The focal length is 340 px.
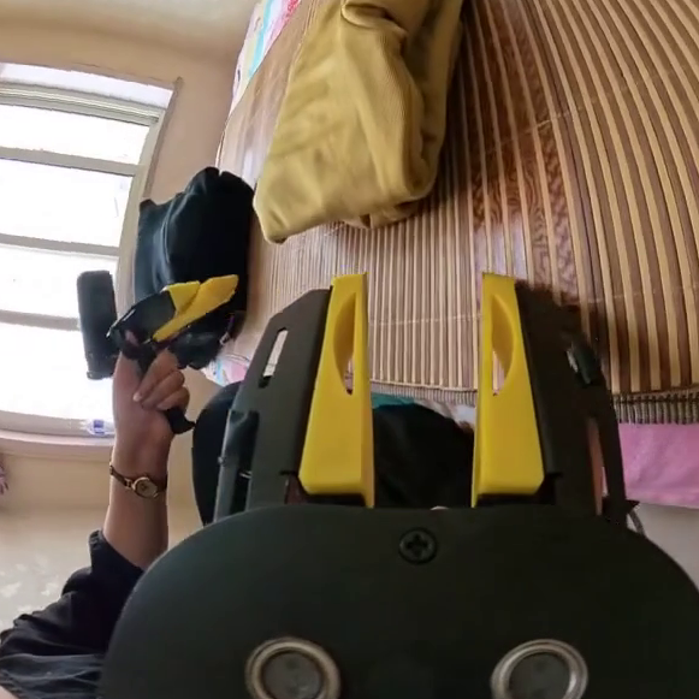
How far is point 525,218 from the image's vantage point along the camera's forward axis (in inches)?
5.24

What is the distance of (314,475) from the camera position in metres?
0.069

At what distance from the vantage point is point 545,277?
0.126 m

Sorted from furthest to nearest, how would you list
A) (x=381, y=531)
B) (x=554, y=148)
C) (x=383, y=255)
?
(x=383, y=255) → (x=554, y=148) → (x=381, y=531)

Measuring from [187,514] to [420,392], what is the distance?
5.194 ft

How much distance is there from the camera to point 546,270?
0.126 meters

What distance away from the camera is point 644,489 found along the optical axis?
0.346ft

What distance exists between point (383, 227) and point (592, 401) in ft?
0.639

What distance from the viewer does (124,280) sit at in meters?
1.375

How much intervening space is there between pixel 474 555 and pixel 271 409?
0.054 metres

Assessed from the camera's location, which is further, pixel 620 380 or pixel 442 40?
pixel 442 40

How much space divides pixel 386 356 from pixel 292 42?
0.665m

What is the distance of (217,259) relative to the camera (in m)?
0.559

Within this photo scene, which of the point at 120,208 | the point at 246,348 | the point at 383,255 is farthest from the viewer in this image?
the point at 120,208

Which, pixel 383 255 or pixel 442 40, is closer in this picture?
pixel 442 40

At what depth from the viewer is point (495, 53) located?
0.442ft

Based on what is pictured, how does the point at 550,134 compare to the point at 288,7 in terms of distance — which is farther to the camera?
the point at 288,7

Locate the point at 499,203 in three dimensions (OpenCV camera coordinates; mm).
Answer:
(74, -71, 145)

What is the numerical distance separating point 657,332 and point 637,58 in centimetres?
12.1

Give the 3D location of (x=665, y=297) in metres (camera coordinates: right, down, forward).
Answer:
(0.109, -0.013, 0.082)

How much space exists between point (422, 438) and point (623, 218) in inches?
6.15

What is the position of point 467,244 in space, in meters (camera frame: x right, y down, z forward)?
(0.062, -0.055, 0.165)

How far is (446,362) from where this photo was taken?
0.596 feet
